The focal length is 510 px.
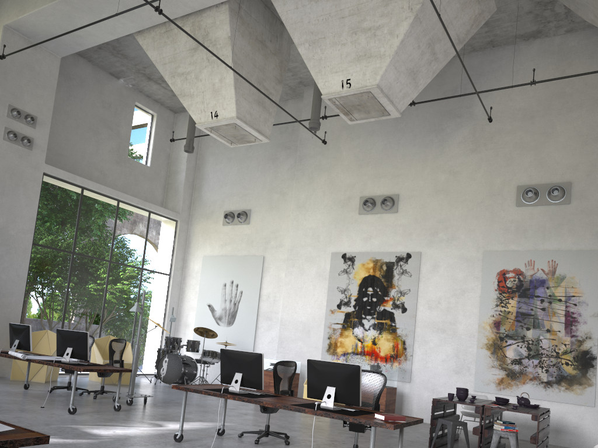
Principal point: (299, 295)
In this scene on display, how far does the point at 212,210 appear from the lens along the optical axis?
16.1 m

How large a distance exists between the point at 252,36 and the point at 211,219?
648 cm

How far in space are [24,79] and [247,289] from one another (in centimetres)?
750

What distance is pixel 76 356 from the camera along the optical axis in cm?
857

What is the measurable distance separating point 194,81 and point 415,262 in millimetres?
6256

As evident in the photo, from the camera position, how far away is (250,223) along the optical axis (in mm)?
15247

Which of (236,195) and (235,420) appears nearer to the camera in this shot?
(235,420)

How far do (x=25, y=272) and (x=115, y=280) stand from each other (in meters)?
21.5

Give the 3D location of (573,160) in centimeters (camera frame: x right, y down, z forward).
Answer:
(561, -276, 1048)

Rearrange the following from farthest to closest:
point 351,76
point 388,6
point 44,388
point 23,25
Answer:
point 23,25, point 44,388, point 351,76, point 388,6

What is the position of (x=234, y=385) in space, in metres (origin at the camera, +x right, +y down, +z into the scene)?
(-0.84, 1.17, 6.66)

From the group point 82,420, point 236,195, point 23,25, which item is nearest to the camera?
point 82,420

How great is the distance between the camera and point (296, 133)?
14821mm

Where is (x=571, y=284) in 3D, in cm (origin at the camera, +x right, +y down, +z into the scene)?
(540, -22, 1017)

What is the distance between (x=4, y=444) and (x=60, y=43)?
1193cm

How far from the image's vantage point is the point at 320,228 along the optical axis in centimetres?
1342

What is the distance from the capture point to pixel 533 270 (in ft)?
34.7

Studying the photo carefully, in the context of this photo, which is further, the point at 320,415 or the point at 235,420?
the point at 235,420

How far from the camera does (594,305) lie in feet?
32.5

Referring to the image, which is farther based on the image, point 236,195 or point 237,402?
point 236,195

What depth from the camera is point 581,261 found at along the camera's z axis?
10.1 m

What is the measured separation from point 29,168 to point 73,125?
240cm

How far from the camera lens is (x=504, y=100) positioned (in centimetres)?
1137
